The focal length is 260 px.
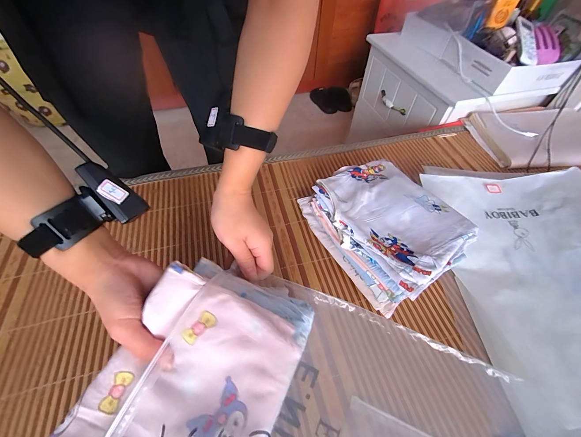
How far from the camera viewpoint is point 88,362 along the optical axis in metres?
0.309

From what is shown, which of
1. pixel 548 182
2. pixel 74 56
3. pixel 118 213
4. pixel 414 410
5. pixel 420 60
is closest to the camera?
pixel 118 213

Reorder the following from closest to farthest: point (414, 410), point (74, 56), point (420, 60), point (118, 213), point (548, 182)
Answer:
point (118, 213)
point (414, 410)
point (74, 56)
point (548, 182)
point (420, 60)

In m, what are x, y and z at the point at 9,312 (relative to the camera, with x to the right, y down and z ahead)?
(-0.372, 0.125, 0.340)

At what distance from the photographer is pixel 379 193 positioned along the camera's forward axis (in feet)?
1.304

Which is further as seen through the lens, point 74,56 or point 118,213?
point 74,56

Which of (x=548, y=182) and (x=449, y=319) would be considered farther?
(x=548, y=182)

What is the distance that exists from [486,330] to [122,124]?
64.5cm

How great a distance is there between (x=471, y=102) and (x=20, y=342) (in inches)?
38.31

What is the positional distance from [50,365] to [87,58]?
40.7 centimetres

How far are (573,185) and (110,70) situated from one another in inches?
31.55

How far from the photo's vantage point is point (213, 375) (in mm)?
231

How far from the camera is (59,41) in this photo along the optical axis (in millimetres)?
327

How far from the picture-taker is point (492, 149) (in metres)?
0.584

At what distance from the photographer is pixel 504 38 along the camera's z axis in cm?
58.9

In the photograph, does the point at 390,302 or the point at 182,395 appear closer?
the point at 182,395

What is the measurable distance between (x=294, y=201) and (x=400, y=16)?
3.085ft

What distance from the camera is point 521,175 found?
0.504 metres

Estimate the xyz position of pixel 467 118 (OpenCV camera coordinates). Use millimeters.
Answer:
(449, -253, 650)

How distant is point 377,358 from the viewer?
326 millimetres

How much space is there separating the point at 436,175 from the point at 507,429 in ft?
1.225

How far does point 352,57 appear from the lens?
4.503 feet

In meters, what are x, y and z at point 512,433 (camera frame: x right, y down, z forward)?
(0.238, 0.230, 0.274)
